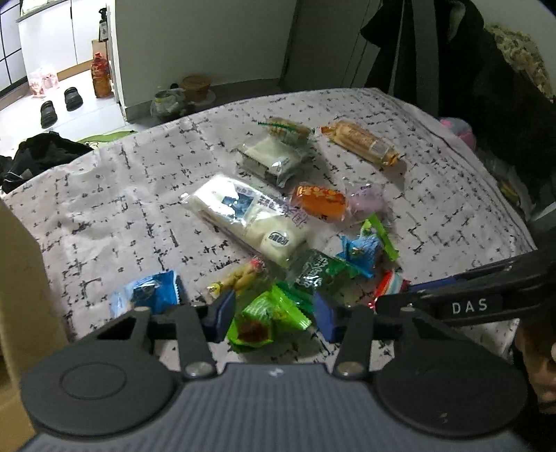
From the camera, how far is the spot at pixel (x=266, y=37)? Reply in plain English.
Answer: It's 110.5 centimeters away.
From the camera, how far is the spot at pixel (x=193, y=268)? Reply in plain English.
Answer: It's 20.9 centimeters away.
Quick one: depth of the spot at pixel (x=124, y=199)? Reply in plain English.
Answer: Looks like 24.0 centimeters.
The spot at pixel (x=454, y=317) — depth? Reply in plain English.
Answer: It's roughly 10.9 centimeters from the lens.
